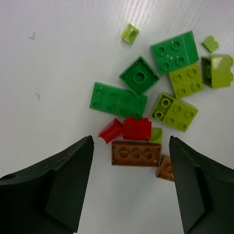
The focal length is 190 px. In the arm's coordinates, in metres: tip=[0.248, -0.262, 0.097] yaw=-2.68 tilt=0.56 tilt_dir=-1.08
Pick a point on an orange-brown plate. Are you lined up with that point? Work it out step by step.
Orange-brown plate: at (136, 153)
Spot straight below the gripper: (134, 112)
Gap right in the image: about 0.000 m
Gap up in the image: about -0.058 m
Image right, in the arm's axes = (cos(yaw), sin(yaw)) = (cos(-2.68), sin(-2.68)) = (-0.895, -0.445)
Image up, in the arm's axes = (-sin(yaw), cos(yaw)) = (0.445, -0.895)
Move = gap right * image right + gap up * image up = 0.000 * (-0.895, -0.445) + (-0.058) * (0.445, -0.895) = (-0.026, 0.052) m
Goal = tip + move = (0.248, -0.262) + (-0.026, 0.052) = (0.222, -0.210) m
Distance to move = sqrt((-0.026)^2 + 0.052^2) = 0.058 m
Lined up (within 0.02 m)? 0.058 >= 0.02, so no
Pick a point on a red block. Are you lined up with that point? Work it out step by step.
Red block: at (136, 128)
Spot straight below the gripper: (134, 112)
Gap right in the image: about 0.002 m
Gap up in the image: about -0.013 m
Image right, in the arm's axes = (cos(yaw), sin(yaw)) = (cos(-2.68), sin(-2.68)) = (-0.895, -0.445)
Image up, in the arm's axes = (-sin(yaw), cos(yaw)) = (0.445, -0.895)
Move = gap right * image right + gap up * image up = 0.002 * (-0.895, -0.445) + (-0.013) * (0.445, -0.895) = (-0.008, 0.011) m
Goal = tip + move = (0.248, -0.262) + (-0.008, 0.011) = (0.240, -0.251) m
Distance to move = sqrt((-0.008)^2 + 0.011^2) = 0.014 m
Lined up (within 0.02 m)? 0.014 < 0.02, so yes
